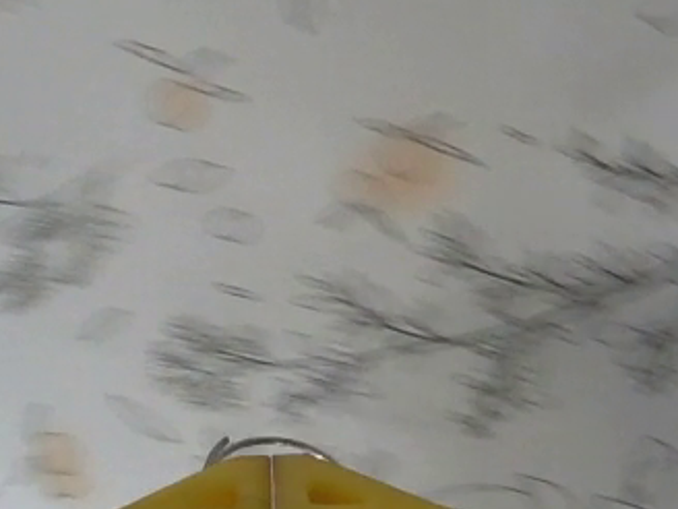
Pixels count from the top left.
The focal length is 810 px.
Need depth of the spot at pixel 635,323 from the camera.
122 millimetres
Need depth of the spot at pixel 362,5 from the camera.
122 millimetres
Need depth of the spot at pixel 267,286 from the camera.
136 millimetres
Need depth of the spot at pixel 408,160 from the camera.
125 millimetres
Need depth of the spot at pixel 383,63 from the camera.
123 millimetres
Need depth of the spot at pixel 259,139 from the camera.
131 millimetres
